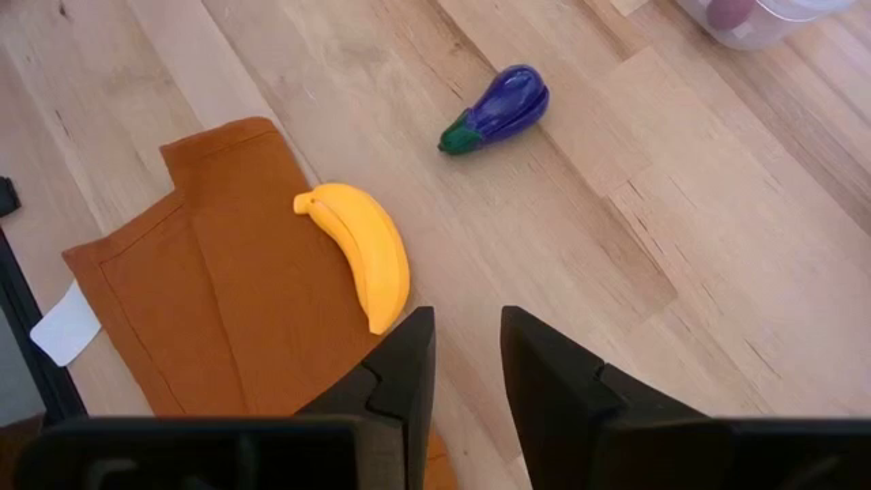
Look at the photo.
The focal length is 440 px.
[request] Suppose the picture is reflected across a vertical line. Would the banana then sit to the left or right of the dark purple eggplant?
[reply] right
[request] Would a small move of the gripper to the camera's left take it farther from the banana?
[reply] no
